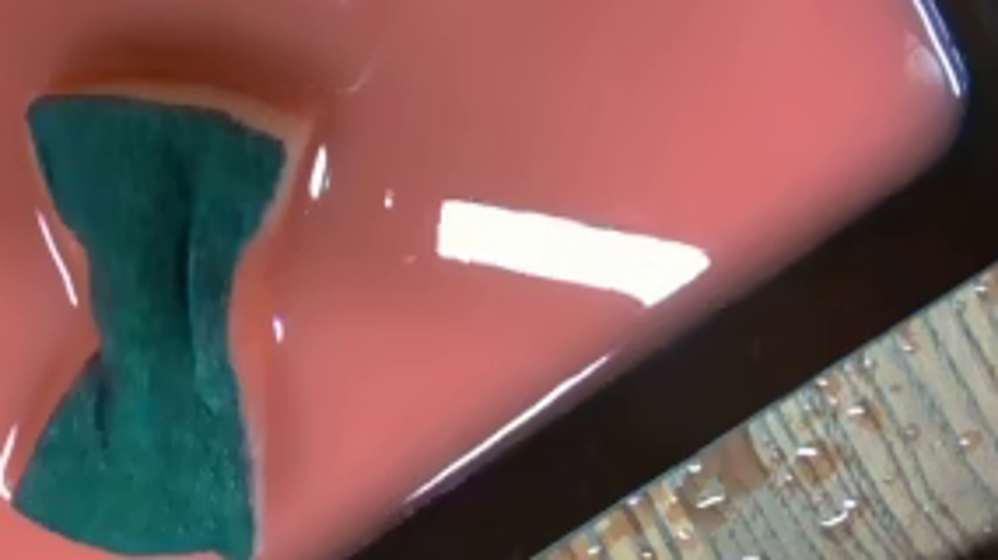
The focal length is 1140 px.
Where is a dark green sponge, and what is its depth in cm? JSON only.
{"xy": [162, 169], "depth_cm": 20.2}
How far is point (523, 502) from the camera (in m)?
0.234
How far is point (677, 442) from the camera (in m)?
0.220
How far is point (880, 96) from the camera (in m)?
0.228
